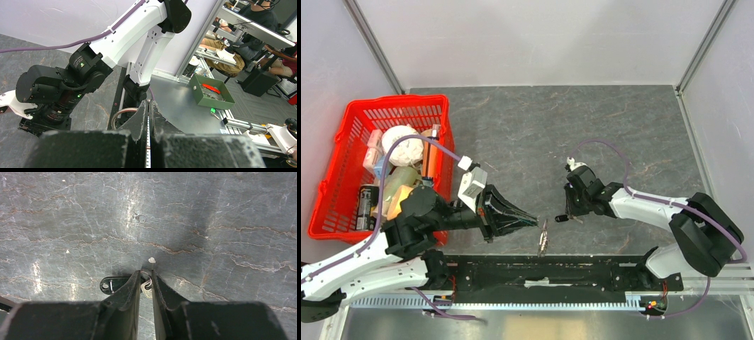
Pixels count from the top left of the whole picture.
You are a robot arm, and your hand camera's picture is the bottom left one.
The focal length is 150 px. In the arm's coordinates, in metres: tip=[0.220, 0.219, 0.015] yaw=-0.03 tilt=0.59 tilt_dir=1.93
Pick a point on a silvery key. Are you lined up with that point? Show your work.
Silvery key: pixel (147, 286)
Spot straight below the gripper: (147, 271)
Offset right in the image: about 0.000 m
Offset up in the image: about -0.018 m
Image right, in the arm's axes = (cos(yaw), sin(yaw)) = (cos(-0.03), sin(-0.03)) = (1.000, -0.030)
Image up, in the arm's axes = (-sin(yaw), cos(yaw)) = (0.030, 1.000)
Move = offset right * image right + offset up * image up = 0.000 * (1.000, -0.030) + (-0.018) * (0.030, 1.000) = (-0.001, -0.018) m
Goal = tip + move = (0.220, 0.219) + (-0.001, -0.018) = (0.219, 0.201) m
Distance to move = sqrt((-0.001)^2 + (-0.018)^2) = 0.018 m
Lined up (within 0.02 m)? 0.018 < 0.02, so yes
